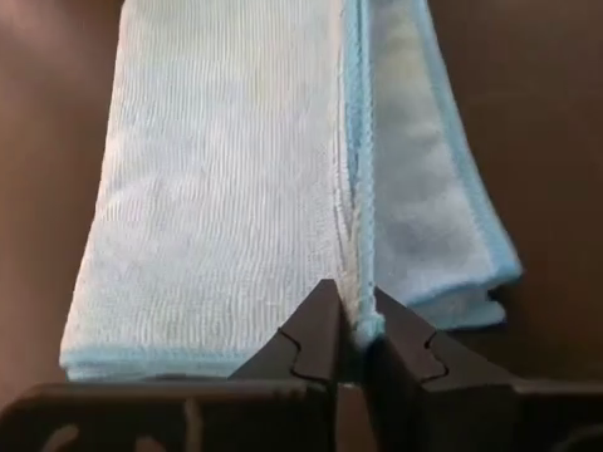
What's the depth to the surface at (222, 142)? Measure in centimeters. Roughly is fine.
17 centimeters
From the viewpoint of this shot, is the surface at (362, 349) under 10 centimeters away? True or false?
true
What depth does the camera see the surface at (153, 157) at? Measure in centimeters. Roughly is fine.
17 centimeters
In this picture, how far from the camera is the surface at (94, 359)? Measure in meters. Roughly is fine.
0.14 meters
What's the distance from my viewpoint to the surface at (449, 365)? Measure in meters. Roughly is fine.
0.06 meters
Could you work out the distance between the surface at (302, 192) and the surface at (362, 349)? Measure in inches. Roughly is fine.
3 inches
